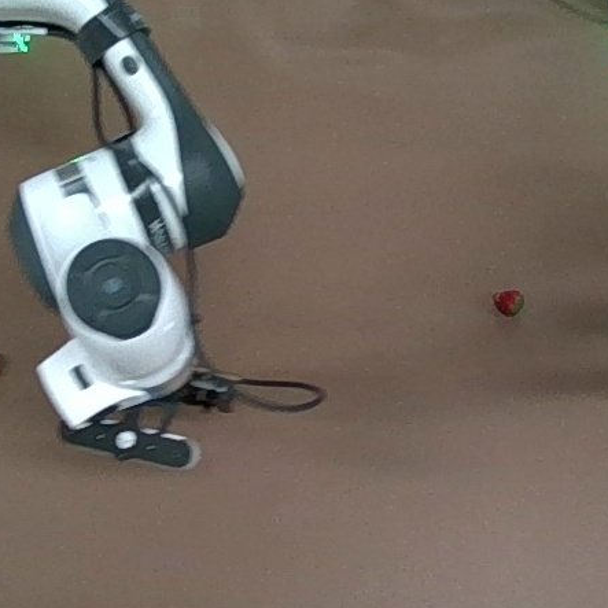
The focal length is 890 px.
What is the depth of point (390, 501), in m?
1.054
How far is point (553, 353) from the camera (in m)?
1.109
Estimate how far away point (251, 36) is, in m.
1.244
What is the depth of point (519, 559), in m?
1.030
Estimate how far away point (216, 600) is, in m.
1.015
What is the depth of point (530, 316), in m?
1.122
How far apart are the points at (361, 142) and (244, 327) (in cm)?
30.7
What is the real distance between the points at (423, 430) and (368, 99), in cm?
46.2
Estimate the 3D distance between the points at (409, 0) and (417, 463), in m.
0.656
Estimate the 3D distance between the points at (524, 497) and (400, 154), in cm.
48.0
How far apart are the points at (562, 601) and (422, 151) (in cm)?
60.1
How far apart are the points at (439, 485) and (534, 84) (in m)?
0.577
